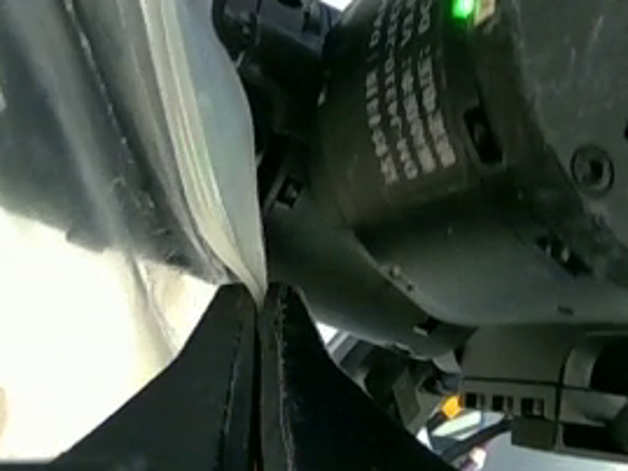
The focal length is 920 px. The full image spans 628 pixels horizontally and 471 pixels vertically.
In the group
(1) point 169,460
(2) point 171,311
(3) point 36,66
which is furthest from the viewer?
(2) point 171,311

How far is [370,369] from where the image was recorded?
47.9cm

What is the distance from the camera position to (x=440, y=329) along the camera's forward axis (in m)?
0.172

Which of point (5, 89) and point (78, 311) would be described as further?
point (78, 311)

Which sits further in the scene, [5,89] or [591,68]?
[5,89]

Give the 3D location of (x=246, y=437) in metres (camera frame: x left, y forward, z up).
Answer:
(0.007, 0.088, -0.019)

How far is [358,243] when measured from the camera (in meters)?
0.158

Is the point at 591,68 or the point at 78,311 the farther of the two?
the point at 78,311

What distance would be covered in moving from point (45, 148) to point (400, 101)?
5.8 centimetres

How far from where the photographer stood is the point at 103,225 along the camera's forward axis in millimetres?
152

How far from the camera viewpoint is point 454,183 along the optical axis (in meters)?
0.124

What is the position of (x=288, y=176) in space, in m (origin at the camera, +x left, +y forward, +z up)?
(0.005, 0.156, 0.010)

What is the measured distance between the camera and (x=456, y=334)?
173 millimetres

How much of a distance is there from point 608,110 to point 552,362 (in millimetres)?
78

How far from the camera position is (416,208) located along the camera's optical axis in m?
0.134

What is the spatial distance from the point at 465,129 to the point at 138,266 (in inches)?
2.59

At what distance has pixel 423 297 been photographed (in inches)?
6.02

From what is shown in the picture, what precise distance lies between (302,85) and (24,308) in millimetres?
64

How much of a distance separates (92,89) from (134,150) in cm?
1.2

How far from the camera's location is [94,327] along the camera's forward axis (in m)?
0.164

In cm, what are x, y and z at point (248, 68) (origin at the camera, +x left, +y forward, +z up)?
(1.1, 15.2, 2.8)

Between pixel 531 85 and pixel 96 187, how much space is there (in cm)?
7.4

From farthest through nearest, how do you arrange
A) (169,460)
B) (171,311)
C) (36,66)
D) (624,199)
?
(171,311) > (36,66) > (624,199) > (169,460)
